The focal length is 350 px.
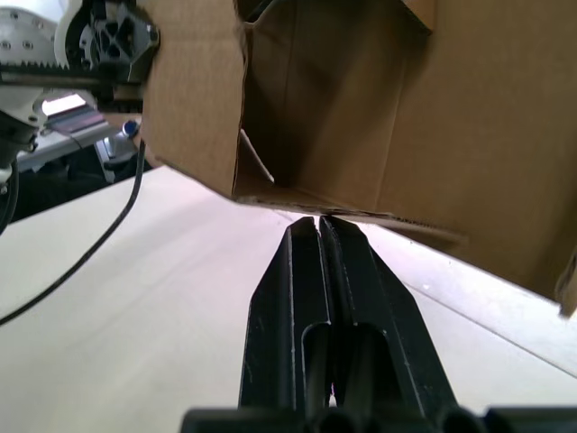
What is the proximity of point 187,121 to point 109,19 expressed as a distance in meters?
0.103

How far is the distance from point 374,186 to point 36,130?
25.1cm

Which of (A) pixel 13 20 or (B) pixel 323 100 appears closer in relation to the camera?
(B) pixel 323 100

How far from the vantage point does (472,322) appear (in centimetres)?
28.9

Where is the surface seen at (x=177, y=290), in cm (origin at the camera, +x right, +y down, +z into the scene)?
(-11.4, 7.6, 36.0)

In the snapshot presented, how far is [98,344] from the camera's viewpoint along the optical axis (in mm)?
311

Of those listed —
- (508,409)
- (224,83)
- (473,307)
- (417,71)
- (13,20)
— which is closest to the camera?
(508,409)

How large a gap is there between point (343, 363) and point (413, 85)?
0.093 metres

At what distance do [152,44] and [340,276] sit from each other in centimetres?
10.3

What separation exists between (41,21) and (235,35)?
217 millimetres

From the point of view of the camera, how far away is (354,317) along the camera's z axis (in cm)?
6.1

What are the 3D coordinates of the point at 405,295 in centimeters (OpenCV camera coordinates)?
(2.2, 1.6, 6.9)

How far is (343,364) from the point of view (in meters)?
0.063

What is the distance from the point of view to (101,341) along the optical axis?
31.3 centimetres

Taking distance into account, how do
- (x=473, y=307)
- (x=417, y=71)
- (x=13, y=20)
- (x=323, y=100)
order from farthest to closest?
(x=473, y=307) → (x=13, y=20) → (x=323, y=100) → (x=417, y=71)

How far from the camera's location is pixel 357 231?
0.272ft

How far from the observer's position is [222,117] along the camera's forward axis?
8.5 cm

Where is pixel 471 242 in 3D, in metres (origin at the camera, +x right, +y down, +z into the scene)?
(0.053, 0.008, 0.101)

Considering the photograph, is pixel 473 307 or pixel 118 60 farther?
pixel 473 307

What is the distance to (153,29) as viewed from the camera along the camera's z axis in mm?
121

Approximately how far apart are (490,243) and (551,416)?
0.056 m

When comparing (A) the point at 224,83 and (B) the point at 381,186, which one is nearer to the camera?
(A) the point at 224,83

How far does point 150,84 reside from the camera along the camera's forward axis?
0.423 feet
